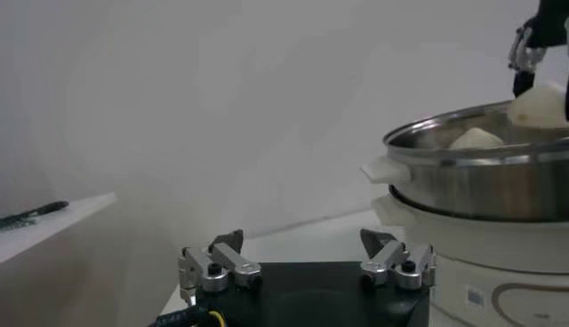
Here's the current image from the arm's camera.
> The point at [332, 271] is how far from the camera?
Around 17 centimetres.
> The point at [86, 69] is how far from the camera?
Around 67 centimetres.
> The point at [304, 85] is how far from the camera?
Around 67 centimetres.
